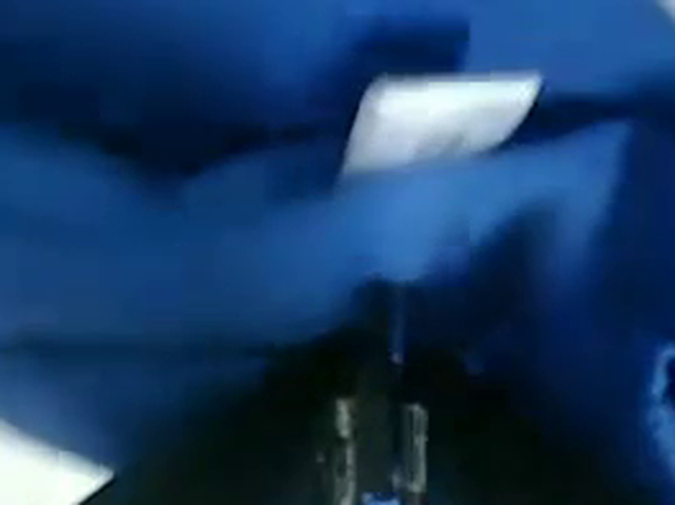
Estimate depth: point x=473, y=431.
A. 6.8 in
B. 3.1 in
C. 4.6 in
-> C
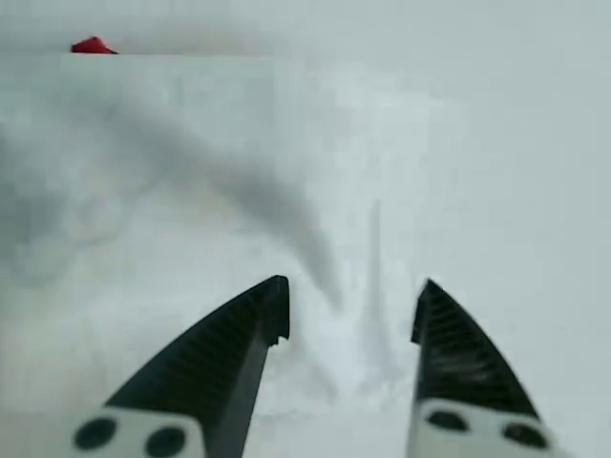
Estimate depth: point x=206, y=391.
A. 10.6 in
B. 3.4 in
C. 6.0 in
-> B
